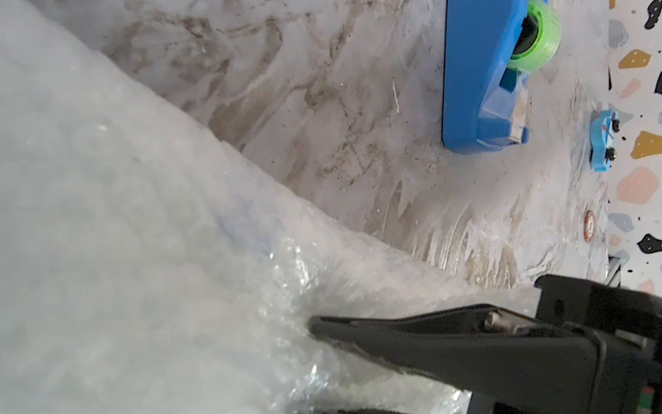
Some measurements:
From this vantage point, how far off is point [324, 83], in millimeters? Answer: 225 millimeters
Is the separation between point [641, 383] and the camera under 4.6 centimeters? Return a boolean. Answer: false
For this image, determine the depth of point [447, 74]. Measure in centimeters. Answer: 29.5 centimeters
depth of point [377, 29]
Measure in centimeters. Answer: 24.9 centimeters
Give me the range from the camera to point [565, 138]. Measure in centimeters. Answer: 48.2 centimeters
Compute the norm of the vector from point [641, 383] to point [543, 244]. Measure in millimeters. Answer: 370 millimeters
